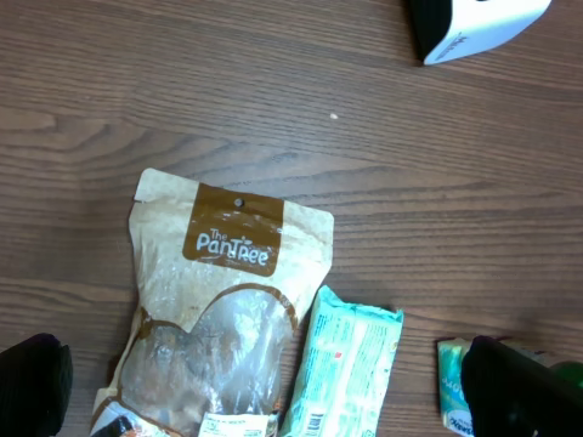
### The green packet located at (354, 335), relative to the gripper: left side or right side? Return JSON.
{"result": "right"}

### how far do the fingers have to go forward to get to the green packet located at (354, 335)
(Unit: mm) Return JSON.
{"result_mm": 163}

